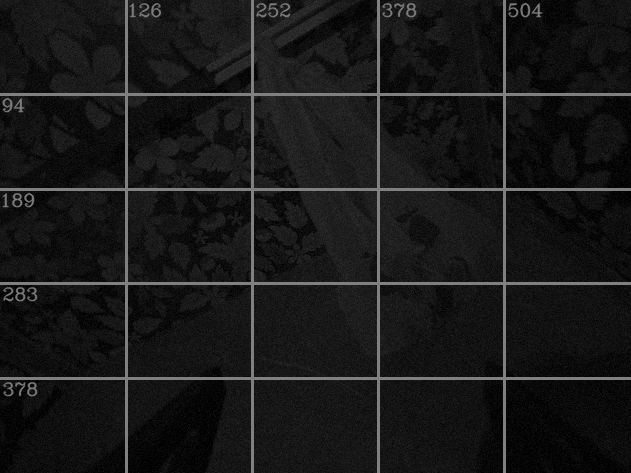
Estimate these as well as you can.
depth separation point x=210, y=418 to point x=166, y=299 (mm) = 650
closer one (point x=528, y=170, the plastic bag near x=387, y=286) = plastic bag near x=387, y=286
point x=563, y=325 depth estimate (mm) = 277
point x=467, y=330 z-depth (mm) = 335
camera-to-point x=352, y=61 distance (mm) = 472
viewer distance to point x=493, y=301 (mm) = 342
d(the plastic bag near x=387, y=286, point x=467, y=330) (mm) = 153
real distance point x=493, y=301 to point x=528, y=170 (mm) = 250
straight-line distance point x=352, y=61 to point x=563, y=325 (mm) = 496
